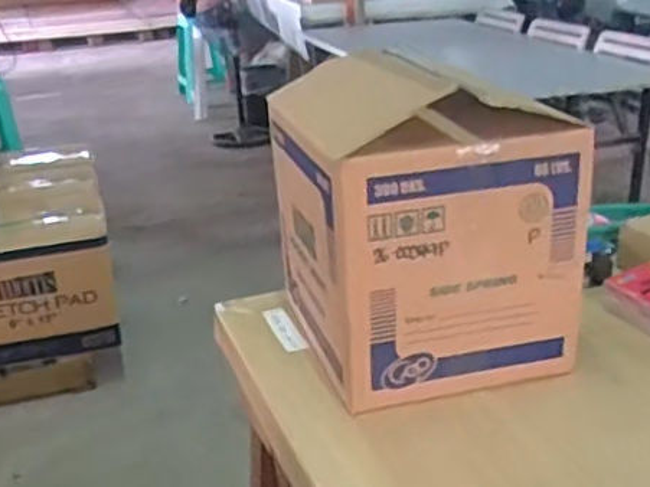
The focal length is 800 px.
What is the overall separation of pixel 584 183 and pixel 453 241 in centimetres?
16.6

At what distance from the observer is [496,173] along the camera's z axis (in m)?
0.875

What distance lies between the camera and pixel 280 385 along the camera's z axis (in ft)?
3.373

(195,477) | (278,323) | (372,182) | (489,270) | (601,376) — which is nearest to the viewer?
(372,182)

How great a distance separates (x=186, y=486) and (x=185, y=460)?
5.83 inches

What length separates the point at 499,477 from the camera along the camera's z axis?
81.8 cm

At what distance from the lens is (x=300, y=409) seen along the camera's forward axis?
0.966 m

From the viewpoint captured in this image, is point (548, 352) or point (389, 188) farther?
point (548, 352)

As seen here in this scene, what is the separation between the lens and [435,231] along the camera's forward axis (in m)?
0.882

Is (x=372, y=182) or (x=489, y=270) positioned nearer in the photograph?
(x=372, y=182)

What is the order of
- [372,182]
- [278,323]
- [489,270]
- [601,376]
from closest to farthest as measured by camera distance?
[372,182], [489,270], [601,376], [278,323]

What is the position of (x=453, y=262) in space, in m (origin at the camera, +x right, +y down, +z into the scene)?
(0.144, 0.022, 0.901)

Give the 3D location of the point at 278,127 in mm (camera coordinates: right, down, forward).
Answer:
(-61, -154, 1065)

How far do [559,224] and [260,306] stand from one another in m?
0.486

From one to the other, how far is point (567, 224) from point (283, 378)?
0.405 meters

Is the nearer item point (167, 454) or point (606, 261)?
point (606, 261)

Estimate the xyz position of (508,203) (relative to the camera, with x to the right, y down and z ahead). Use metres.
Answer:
(0.205, -0.044, 0.897)

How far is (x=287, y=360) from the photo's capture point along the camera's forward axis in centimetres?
108.3

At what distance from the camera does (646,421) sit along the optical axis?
92.2 centimetres

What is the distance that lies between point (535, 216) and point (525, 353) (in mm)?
179

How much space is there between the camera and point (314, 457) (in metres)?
0.879

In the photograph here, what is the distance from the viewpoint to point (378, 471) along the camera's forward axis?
841mm

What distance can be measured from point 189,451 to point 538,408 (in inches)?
79.57
